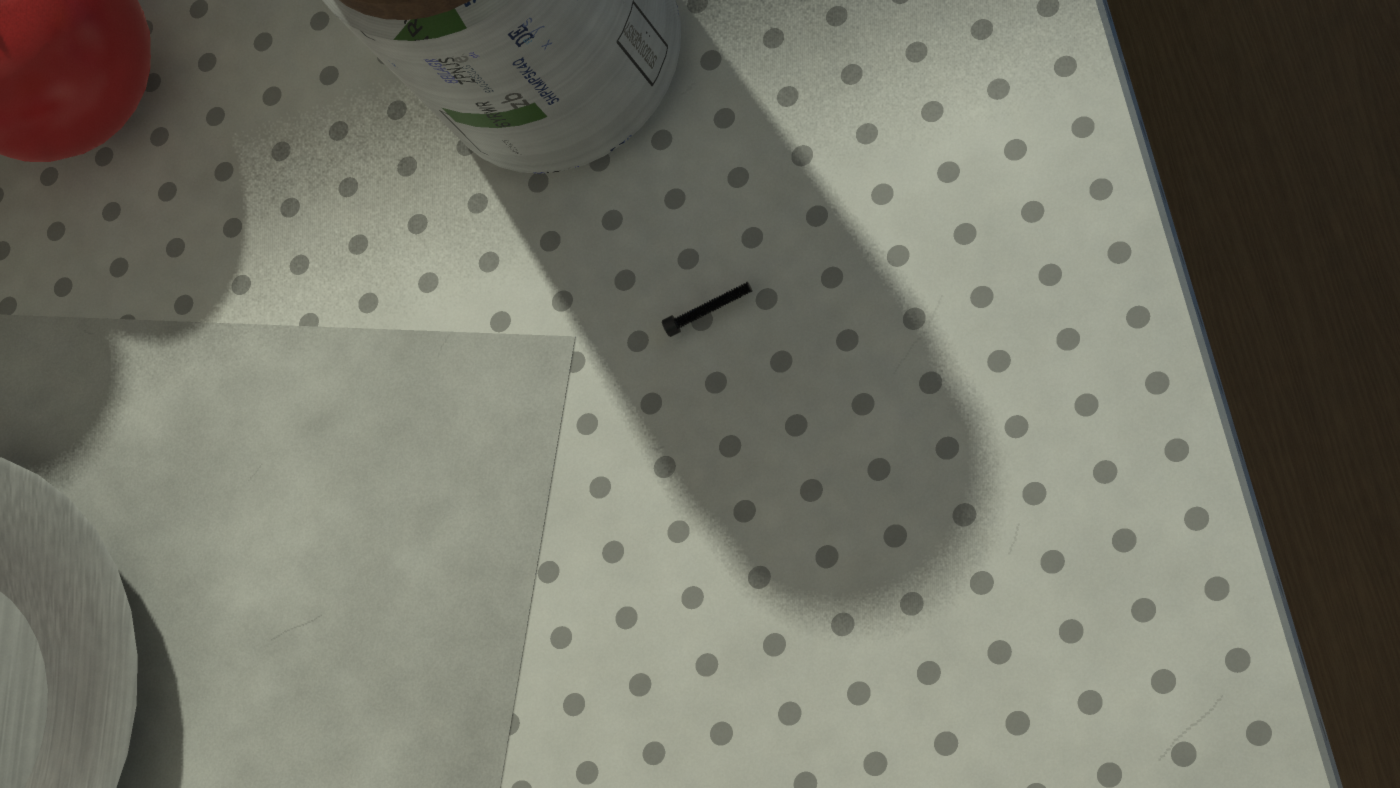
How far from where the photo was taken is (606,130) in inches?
35.67

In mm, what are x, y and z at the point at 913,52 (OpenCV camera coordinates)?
(69, -110, 901)

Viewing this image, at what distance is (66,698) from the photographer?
91.6 cm

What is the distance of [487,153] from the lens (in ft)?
3.014

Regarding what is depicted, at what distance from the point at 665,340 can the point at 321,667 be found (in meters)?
0.153

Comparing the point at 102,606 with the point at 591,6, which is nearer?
the point at 591,6

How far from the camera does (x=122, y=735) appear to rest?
896 mm

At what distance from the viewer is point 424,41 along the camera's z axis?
32.72 inches

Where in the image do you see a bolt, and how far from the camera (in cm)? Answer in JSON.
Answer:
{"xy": [704, 309], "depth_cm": 89.0}

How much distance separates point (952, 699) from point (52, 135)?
365 millimetres

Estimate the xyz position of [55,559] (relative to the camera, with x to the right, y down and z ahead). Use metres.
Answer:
(-0.214, 0.055, 0.929)

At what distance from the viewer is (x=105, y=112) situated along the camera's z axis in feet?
3.128

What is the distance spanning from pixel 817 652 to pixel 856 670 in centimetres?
1.4

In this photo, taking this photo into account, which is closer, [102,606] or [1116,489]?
[1116,489]

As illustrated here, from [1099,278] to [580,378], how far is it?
170mm

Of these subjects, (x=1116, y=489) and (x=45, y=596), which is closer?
(x=1116, y=489)

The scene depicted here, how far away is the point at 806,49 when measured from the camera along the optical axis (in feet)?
2.998

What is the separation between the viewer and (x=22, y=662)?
93.0cm
